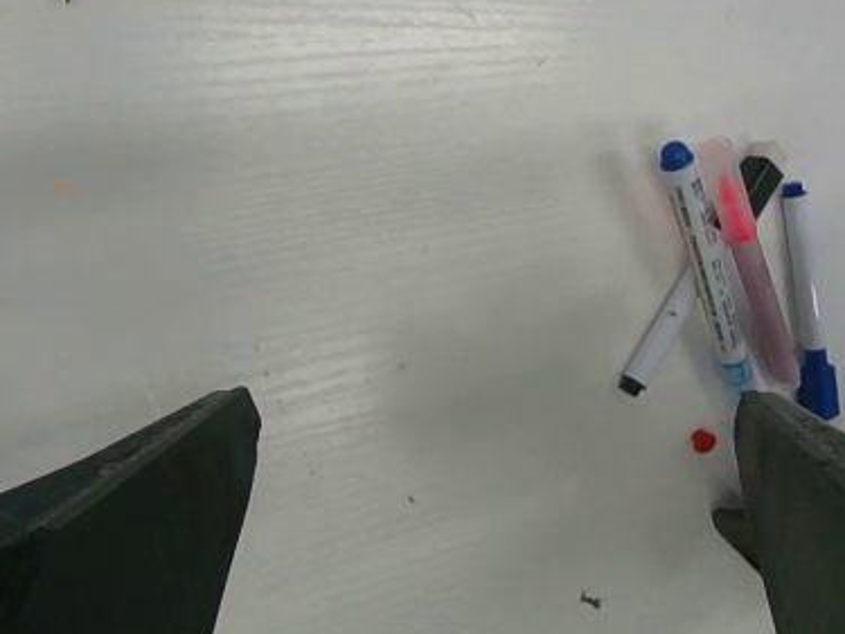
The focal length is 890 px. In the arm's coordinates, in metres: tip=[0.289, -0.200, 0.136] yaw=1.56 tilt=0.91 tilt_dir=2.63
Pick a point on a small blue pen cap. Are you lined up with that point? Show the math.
Small blue pen cap: at (816, 377)
Going straight down, the gripper lands at: (281, 321)
Offset right in the picture ≈ 0.225 m
Offset up in the picture ≈ -0.041 m
Picture right, in the arm's axes = (cos(yaw), sin(yaw)) = (cos(1.56), sin(1.56)) = (0.011, 1.000)
Picture up, in the arm's axes = (-sin(yaw), cos(yaw)) = (-1.000, 0.011)
Move = offset right * picture right + offset up * picture up = 0.225 * (0.011, 1.000) + (-0.041) * (-1.000, 0.011) = (0.043, 0.225) m
New position = tip + move = (0.289, -0.200) + (0.043, 0.225) = (0.332, 0.025) m
Distance to move = sqrt(0.043^2 + 0.225^2) = 0.229 m
Lined up (within 0.02 m)? 0.229 >= 0.02, so no
